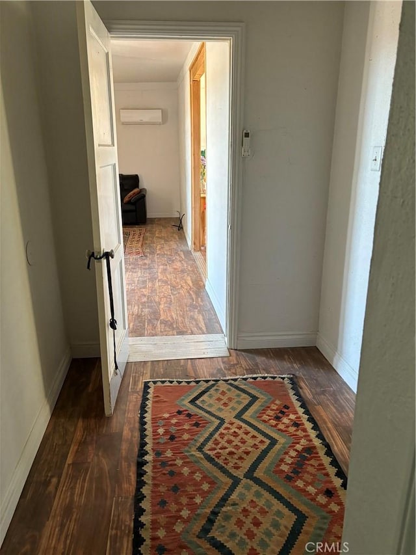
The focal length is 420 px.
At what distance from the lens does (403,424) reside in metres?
0.62

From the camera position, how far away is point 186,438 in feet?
6.79

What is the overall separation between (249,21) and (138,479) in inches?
98.4

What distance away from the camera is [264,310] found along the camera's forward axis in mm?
2938

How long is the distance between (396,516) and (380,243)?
1.43ft

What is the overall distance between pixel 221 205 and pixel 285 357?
1.27 meters

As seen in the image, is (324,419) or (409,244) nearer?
(409,244)

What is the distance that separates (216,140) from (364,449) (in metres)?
3.01

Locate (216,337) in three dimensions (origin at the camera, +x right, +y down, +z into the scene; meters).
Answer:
(0.06, 0.45, 3.15)

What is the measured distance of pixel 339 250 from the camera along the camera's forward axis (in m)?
2.62

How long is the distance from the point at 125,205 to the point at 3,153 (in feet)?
18.9

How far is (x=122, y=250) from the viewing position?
277 centimetres

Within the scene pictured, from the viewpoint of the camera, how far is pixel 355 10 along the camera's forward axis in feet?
7.54

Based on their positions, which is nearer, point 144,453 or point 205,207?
point 144,453

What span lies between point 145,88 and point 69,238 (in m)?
5.90

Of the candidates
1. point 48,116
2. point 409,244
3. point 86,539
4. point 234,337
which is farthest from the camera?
point 234,337

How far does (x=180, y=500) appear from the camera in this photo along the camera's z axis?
1710mm

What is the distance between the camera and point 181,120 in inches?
281

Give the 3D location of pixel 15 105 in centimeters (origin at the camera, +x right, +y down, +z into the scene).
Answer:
(-90, -81, 194)

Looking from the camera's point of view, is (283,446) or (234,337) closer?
(283,446)

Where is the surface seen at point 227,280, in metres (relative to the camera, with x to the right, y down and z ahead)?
(0.13, 0.02, 2.90)

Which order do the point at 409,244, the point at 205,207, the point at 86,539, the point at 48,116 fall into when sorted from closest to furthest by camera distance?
1. the point at 409,244
2. the point at 86,539
3. the point at 48,116
4. the point at 205,207

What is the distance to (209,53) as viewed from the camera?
3.57 metres
